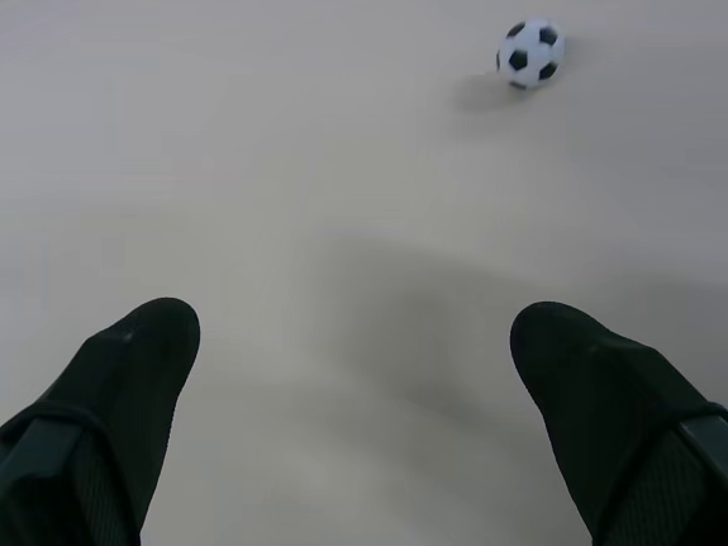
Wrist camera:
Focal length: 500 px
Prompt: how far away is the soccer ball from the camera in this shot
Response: 17.2 centimeters

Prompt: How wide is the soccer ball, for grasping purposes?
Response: 2.0 centimeters

